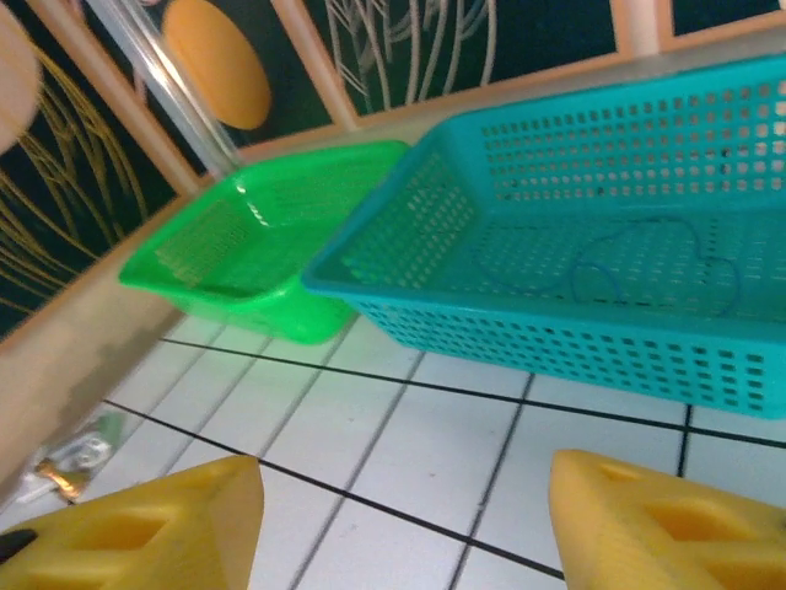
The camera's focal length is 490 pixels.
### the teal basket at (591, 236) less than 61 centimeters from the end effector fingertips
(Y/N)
Y

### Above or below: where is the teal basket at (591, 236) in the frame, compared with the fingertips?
above

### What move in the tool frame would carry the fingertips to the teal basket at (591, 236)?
right: 17.3 centimeters / down: 6.9 centimeters / forward: 34.2 centimeters

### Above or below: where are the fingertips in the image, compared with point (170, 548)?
above

